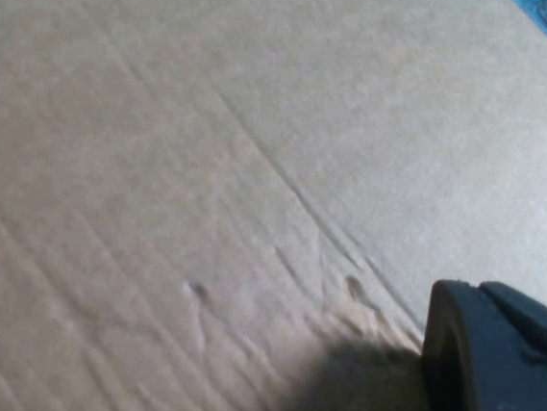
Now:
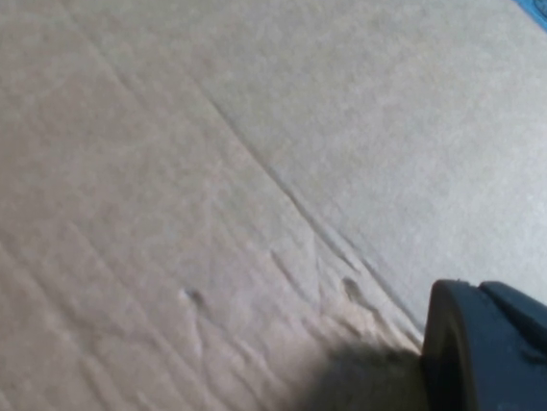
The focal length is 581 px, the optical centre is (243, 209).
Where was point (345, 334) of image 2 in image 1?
[347, 332]
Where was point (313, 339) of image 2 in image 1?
[315, 336]
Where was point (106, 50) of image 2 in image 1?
[116, 39]
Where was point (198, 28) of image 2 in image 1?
[208, 20]
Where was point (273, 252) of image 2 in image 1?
[277, 248]
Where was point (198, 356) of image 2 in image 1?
[201, 349]
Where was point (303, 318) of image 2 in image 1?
[305, 314]
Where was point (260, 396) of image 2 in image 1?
[260, 391]
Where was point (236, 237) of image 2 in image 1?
[242, 231]
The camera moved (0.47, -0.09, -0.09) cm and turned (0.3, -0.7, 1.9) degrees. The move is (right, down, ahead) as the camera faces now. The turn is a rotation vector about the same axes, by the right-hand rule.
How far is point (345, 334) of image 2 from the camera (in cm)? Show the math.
In image 1: (347, 332)
Lens distortion: small
Corrected for the turn = (347, 332) rotated by (-0.3, 0.7, -1.9) degrees = (359, 332)
Parallax in x = 359 - 345 = 14 px
Pixels from centre = 359 - 243 = 116 px
Depth = (focal length * move right - pixels from centre * move ahead) / parallax = (581 * 0.47 - 116 * (-0.09)) / 14 = (273.07 - (-10.44)) / 14 = 283.51 / 14 = 20.3 cm
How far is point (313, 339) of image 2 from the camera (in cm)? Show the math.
In image 1: (315, 336)
Lens distortion: small
Corrected for the turn = (315, 336) rotated by (-0.3, 0.7, -1.9) degrees = (327, 337)
Parallax in x = 327 - 313 = 14 px
Pixels from centre = 327 - 243 = 84 px
Depth = (focal length * move right - pixels from centre * move ahead) / parallax = (581 * 0.47 - 84 * (-0.09)) / 14 = (273.07 - (-7.56)) / 14 = 280.63 / 14 = 20.0 cm
